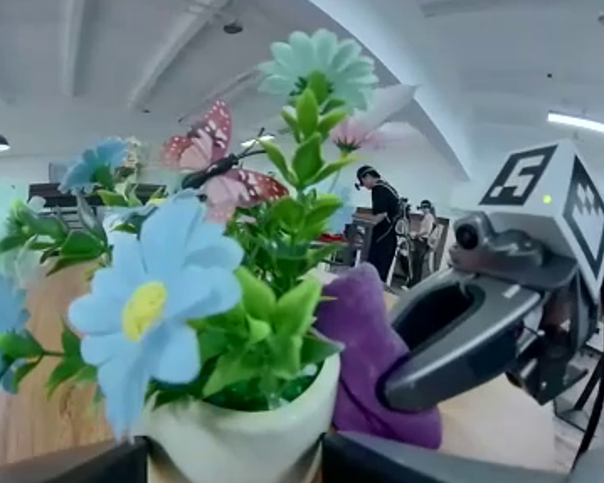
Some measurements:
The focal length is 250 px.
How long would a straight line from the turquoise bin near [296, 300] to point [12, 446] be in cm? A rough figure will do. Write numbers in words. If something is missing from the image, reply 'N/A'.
N/A
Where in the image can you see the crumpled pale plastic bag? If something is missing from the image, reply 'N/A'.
N/A
How far does the small white pot near [238, 450] lie from the point of view of this shot in cm? A rough figure will do. Write numbers in words. If something is missing from the image, reply 'N/A'.
six centimetres
Can you tell how far point [286, 280] is from the camera in cm? A rough figure will do. Write numbers in words.
nine centimetres
